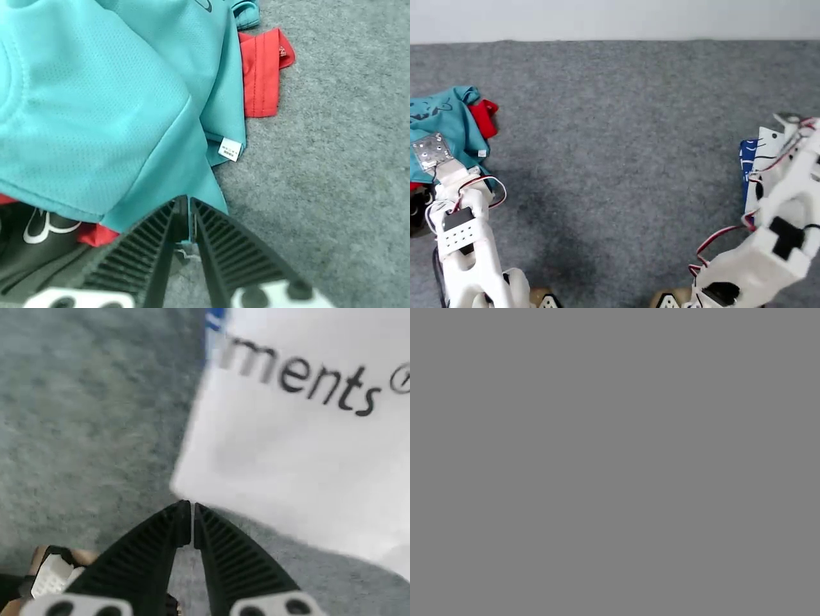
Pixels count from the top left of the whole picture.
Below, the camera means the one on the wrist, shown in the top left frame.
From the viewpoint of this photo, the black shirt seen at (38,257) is 5.5 inches away.
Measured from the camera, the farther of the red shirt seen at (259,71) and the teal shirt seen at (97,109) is the red shirt.
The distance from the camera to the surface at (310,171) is 8.1 inches.
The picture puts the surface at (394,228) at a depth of 7.5 inches.
